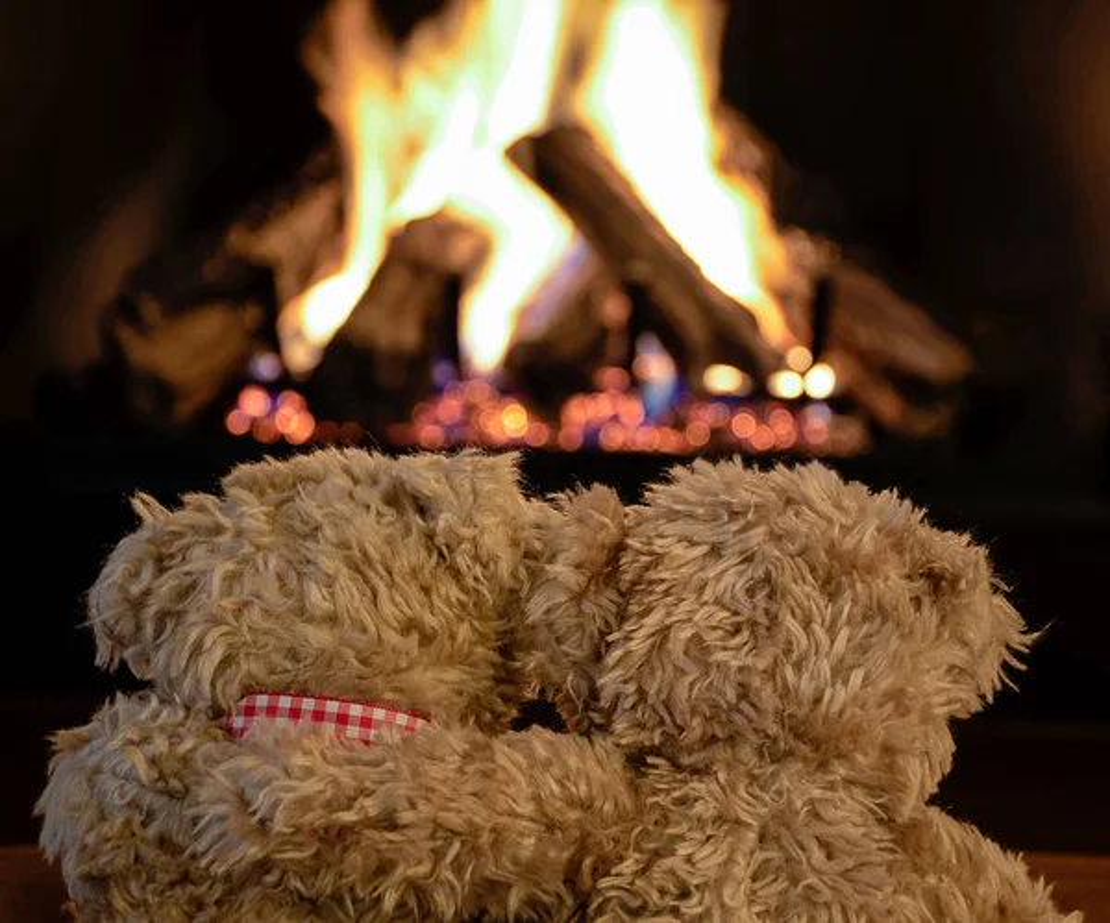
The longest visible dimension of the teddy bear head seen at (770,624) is 123 millimetres.
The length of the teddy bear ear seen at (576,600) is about 62 millimetres.
